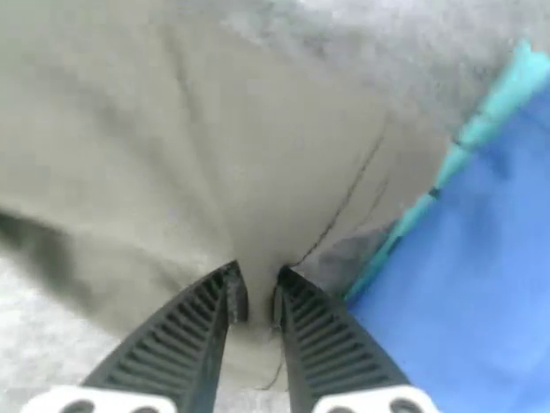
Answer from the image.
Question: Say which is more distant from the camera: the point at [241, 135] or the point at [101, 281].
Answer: The point at [101, 281] is further away.

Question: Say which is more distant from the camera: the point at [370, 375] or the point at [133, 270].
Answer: The point at [133, 270] is further away.

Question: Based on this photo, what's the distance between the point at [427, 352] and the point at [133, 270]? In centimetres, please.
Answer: That's roughly 13.7 centimeters.

